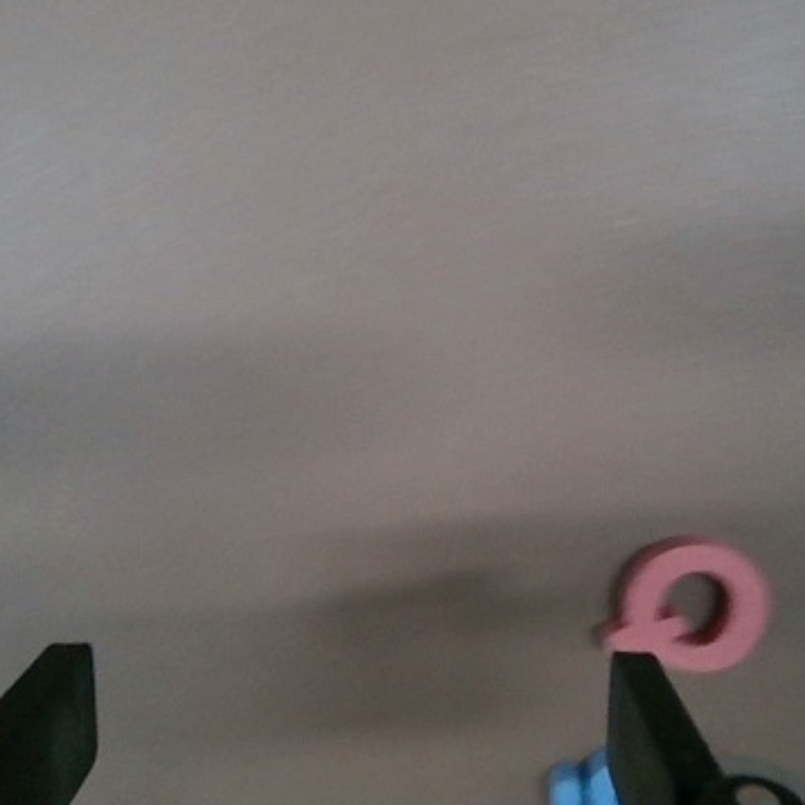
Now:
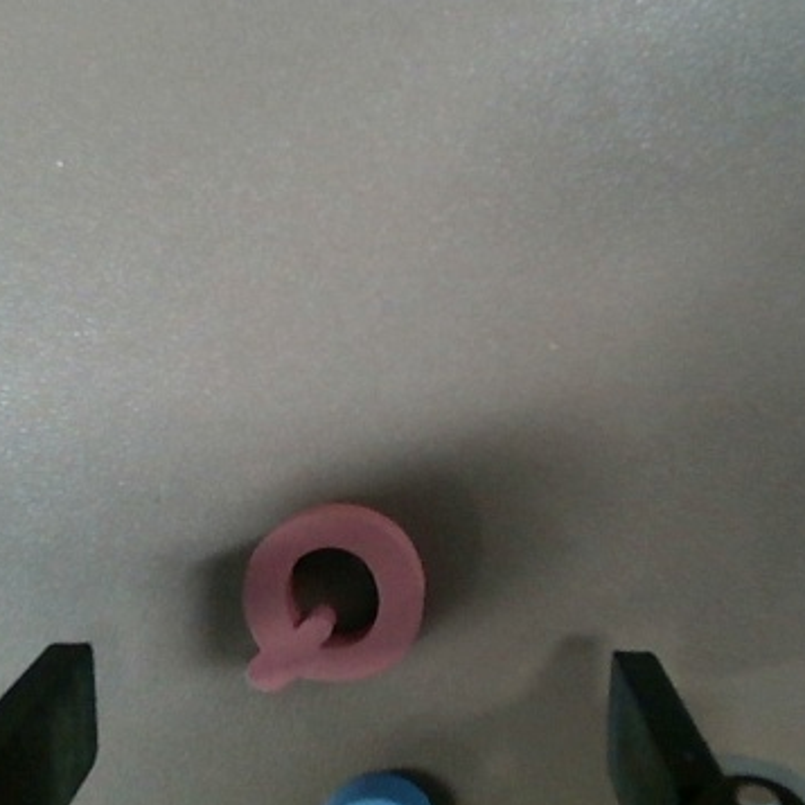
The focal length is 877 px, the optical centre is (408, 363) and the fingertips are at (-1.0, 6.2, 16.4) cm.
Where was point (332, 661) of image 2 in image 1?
[679, 654]
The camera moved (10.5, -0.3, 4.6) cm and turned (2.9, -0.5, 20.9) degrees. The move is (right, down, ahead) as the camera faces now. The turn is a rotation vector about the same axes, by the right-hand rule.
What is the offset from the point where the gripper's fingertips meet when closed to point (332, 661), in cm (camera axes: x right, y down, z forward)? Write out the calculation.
In image 1: (679, 654)
Lens distortion: small
Without the rotation = (679, 654) rotated by (-2.9, 0.5, -20.9) degrees = (787, 584)
Shift in x = 787 - 332 = 455 px
Pixels from centre = 787 - 408 = 379 px
Depth = (focal length * move right - pixels from centre * move ahead) / shift = (877 * 10.5 - 379 * 4.6) / 455 = (9208.5 - 1743.4) / 455 = 7465.1 / 455 = 16.4 cm
Right of the camera = (x - centre x) * depth / focal length = (332 - 408) * 16.4 / 877 = -1.4 cm
Down from the camera = (y - centre y) * depth / focal length = (661 - 363) * 16.4 / 877 = 5.6 cm
Offset = (right, down, depth) - fingertips = (-1.4, 5.6, 16.4) - (-1.0, 6.2, 16.4) = (-0.4, -0.6, 0.0) cm
Would closing now pinch that exact spot? yes
